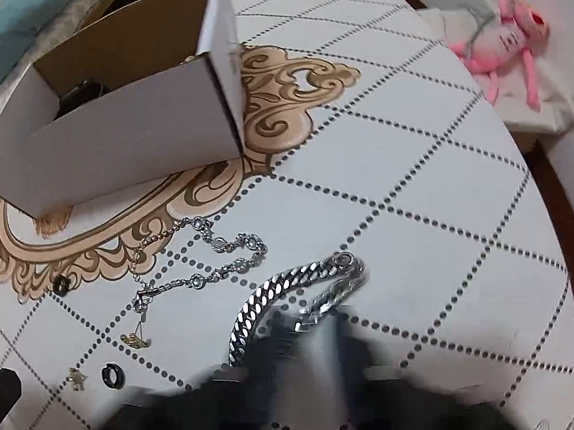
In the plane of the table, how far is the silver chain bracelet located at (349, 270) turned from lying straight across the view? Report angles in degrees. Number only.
27

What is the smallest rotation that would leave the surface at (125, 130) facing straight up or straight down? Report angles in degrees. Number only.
89

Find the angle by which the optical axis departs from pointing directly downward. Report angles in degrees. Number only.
26

